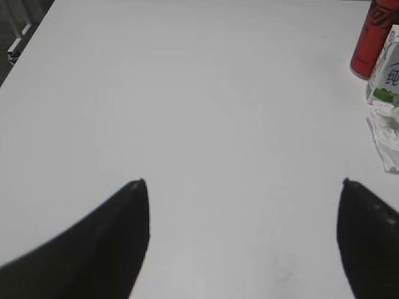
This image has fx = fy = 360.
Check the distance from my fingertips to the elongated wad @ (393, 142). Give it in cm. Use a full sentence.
The distance from the fingertips to the elongated wad @ (393, 142) is 37.5 centimeters.
